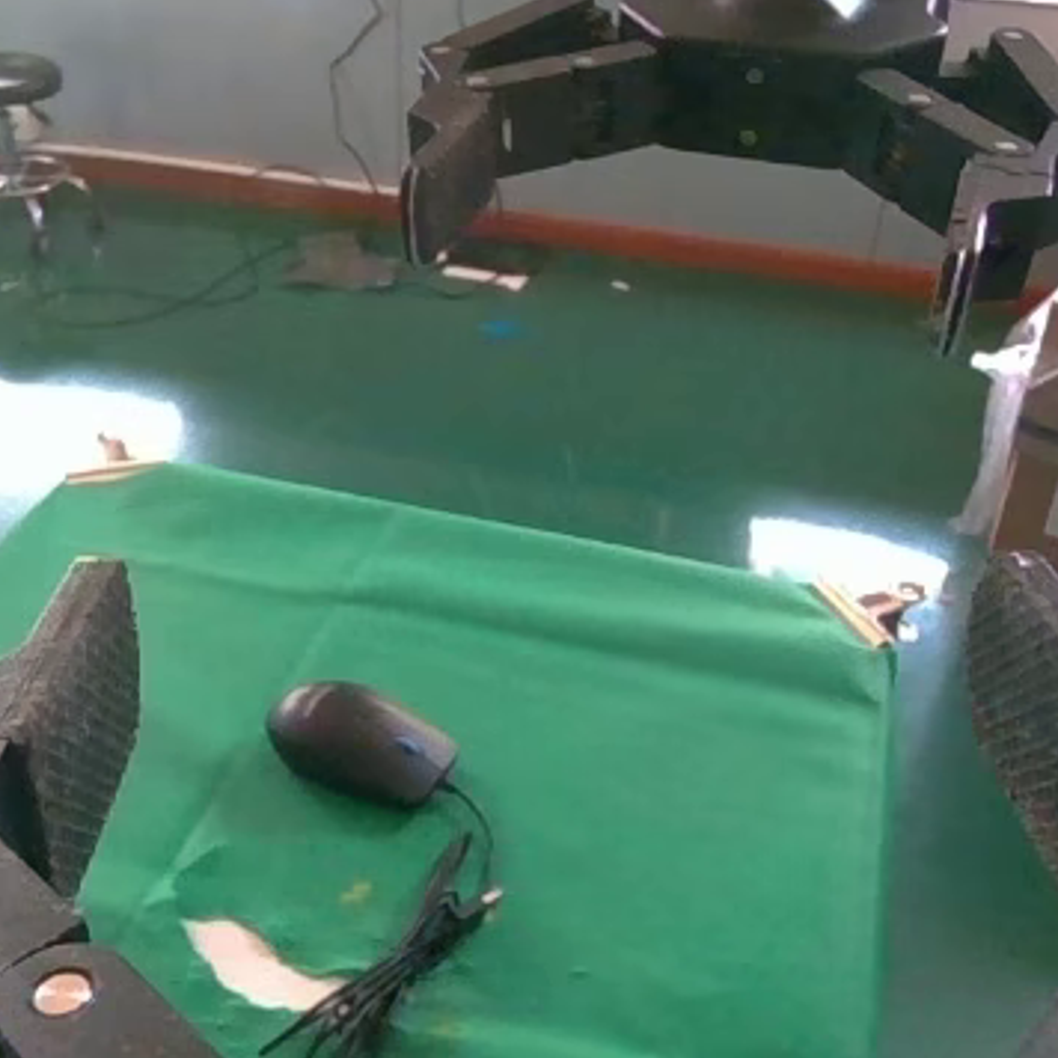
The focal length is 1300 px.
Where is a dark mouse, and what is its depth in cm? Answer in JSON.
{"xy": [355, 741], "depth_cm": 69.9}
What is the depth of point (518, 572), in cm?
89.3
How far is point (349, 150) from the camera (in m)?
3.290
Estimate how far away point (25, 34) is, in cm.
336.4
